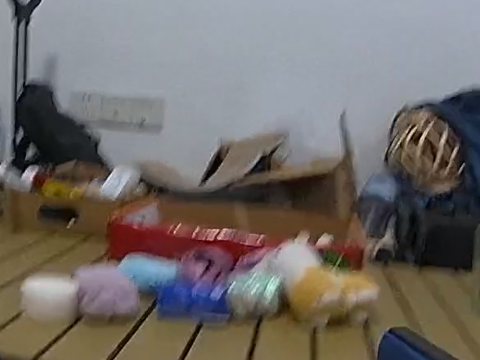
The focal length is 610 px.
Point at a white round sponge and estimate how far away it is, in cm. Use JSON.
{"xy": [50, 297], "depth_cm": 58.7}
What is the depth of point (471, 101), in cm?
127.0
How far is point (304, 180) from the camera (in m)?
1.128
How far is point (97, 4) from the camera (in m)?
1.549
